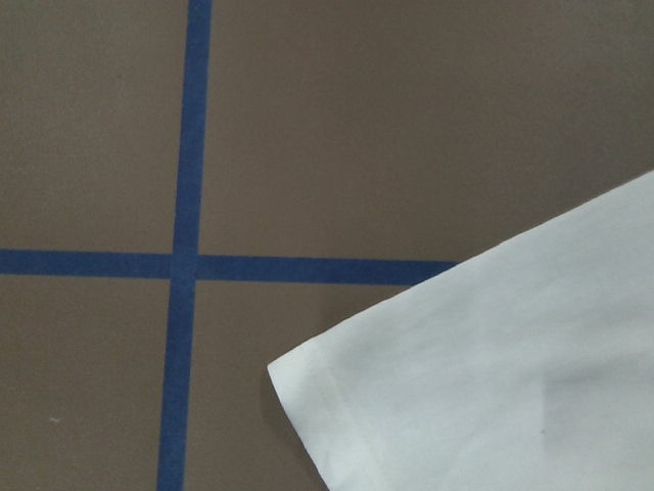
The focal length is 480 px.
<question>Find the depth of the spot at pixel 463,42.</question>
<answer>7.7 in</answer>
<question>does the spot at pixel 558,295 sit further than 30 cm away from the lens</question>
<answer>no</answer>
